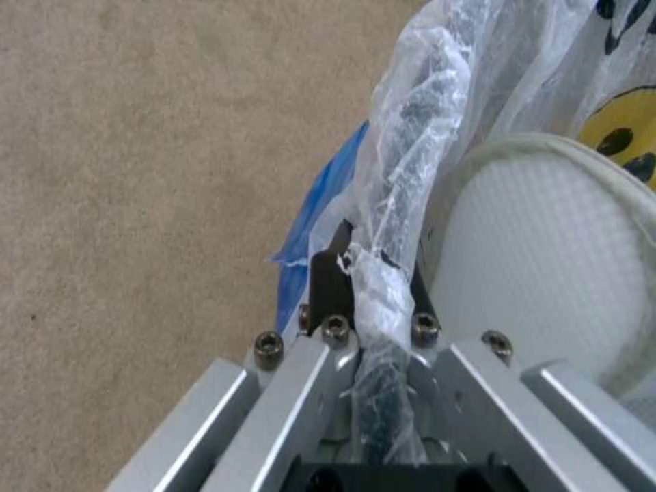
**Can you tell if the point at <505, 234> is closer to the camera than the point at <239, 406>?**
no

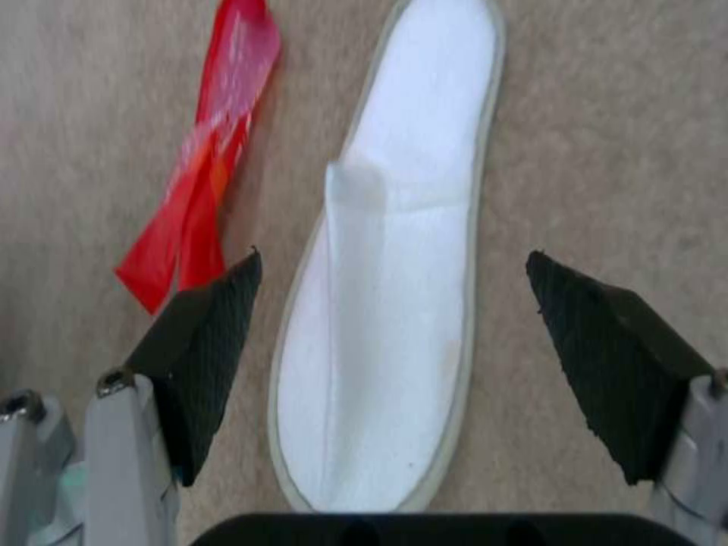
**Can you tell if the slipper located at <395, 288> is closer to the camera than the red plastic bag located at <205, 174>?**
yes

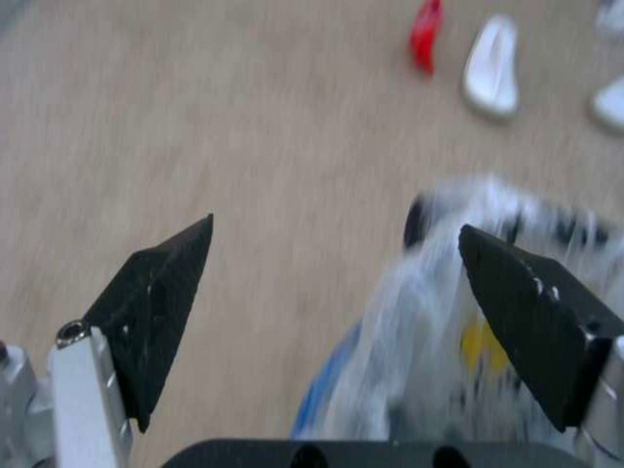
**Can you tell if the point at <602, 182> is closer to the camera than the point at <485, 45>?**
yes

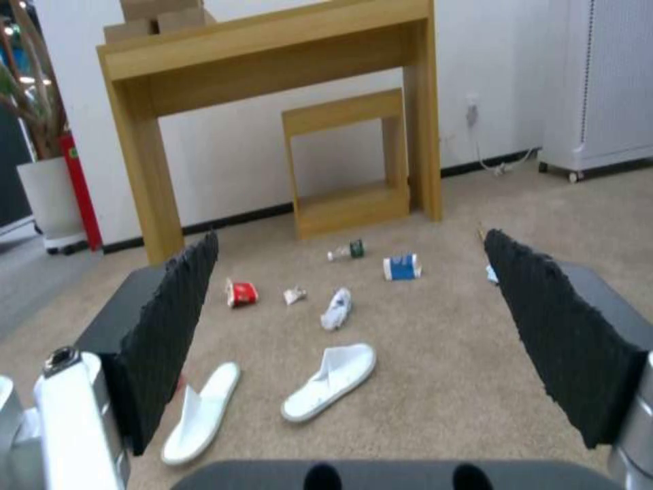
**Can you tell if the point at <594, 71> is closer to the camera than the slippers located at <330, 380>?**
no

